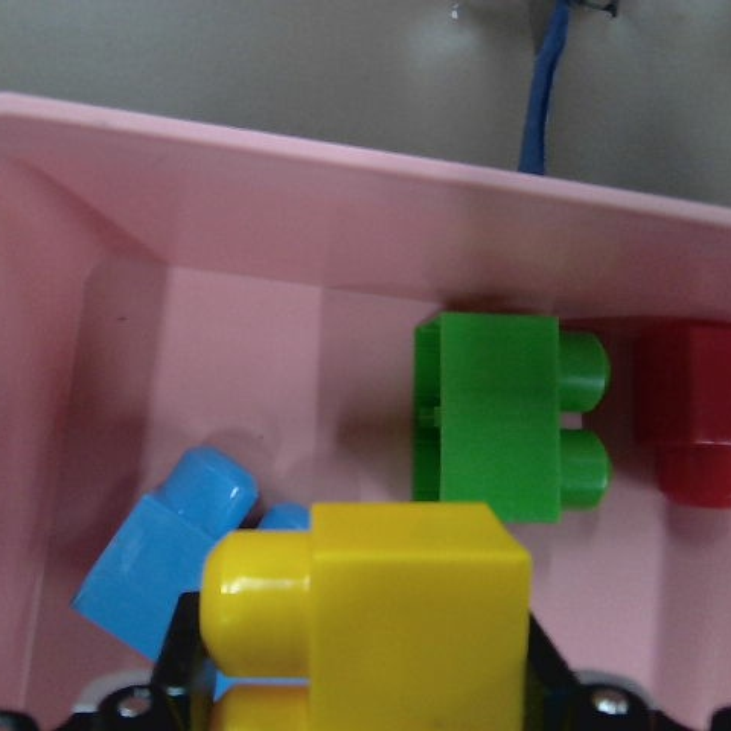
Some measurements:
Input: How far forward of the tool tip is the blue block seen at (153, 562), along the tool axis (centimeters)? No need to be exact.
Output: 4 centimetres
Input: If I'm the end effector, what's the offset to the red block seen at (707, 402) from my fingertips?
A: right by 11 centimetres; down by 4 centimetres; forward by 6 centimetres B: left by 11 centimetres; down by 4 centimetres; forward by 6 centimetres C: left by 11 centimetres; up by 4 centimetres; forward by 6 centimetres D: right by 11 centimetres; up by 4 centimetres; forward by 6 centimetres
Output: D: right by 11 centimetres; up by 4 centimetres; forward by 6 centimetres
Input: Does the blue block seen at (153, 562) appear on the left or right relative to the tool tip?
A: right B: left
Output: B: left
